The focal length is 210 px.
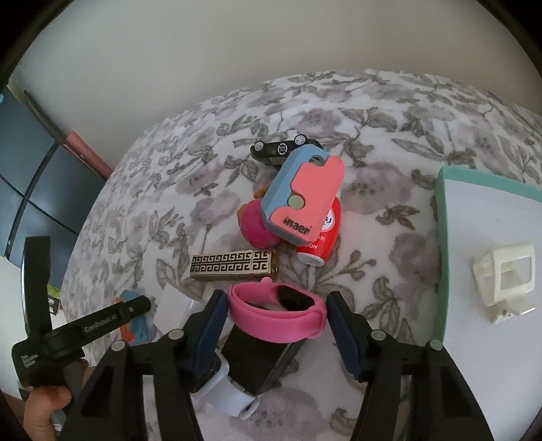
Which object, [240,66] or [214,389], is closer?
[214,389]

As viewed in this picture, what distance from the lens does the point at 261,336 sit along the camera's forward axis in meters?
0.100

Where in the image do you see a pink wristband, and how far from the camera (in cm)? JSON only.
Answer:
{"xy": [276, 313], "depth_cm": 10.0}

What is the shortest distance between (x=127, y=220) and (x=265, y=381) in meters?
0.351

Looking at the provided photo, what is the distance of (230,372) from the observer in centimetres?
11.1

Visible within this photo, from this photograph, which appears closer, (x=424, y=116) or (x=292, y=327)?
(x=292, y=327)

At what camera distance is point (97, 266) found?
30.0 centimetres

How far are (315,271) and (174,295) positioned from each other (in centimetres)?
11.7

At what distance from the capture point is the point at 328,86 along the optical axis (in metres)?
0.260

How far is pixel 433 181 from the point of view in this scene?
0.452 ft

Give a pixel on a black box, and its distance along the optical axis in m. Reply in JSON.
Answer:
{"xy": [261, 353], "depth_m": 0.110}

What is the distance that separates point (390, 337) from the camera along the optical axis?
2.74 inches

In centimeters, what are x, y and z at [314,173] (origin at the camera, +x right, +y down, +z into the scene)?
(2.6, -4.4, 13.4)

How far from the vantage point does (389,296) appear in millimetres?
121

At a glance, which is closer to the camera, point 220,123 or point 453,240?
point 453,240

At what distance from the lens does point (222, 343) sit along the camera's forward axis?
0.492ft

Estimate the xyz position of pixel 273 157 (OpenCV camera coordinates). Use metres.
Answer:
(-0.001, -0.077, 0.187)

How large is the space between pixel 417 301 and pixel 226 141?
0.299 metres

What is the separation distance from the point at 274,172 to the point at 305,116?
10.1 cm

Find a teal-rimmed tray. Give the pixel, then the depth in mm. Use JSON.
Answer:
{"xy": [443, 236], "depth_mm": 104}
